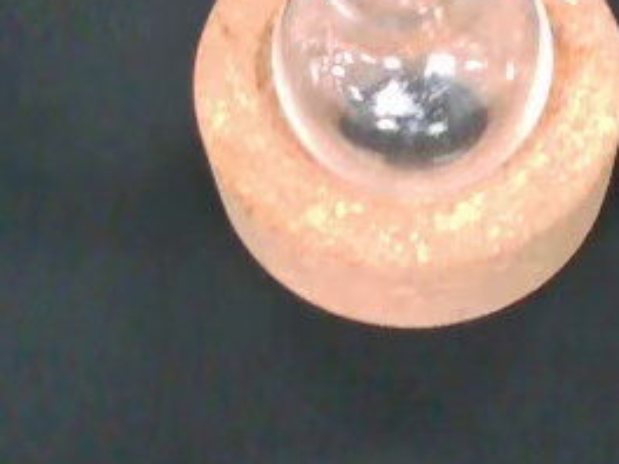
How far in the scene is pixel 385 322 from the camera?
26.4 cm

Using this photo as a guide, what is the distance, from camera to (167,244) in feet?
0.905

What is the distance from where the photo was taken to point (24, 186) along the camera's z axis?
28.3cm

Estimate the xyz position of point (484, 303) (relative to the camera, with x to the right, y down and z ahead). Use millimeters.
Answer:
(32, 13, 260)

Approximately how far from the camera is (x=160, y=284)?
272 mm

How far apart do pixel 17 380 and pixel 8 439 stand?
11 millimetres

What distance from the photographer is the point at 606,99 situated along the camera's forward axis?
250 mm

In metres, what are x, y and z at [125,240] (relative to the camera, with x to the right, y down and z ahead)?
(-0.035, 0.001, 0.277)

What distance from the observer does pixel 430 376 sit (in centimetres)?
26.1

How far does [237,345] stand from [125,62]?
6.6cm

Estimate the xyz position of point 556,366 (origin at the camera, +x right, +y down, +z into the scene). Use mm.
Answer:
(45, 25, 260)

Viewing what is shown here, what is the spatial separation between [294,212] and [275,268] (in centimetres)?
2.1

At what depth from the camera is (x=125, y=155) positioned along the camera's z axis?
0.284 metres

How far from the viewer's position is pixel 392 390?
261 millimetres

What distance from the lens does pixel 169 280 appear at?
273 millimetres

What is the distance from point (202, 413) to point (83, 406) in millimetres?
21

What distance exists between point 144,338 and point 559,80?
3.51 inches

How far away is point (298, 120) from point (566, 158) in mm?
47
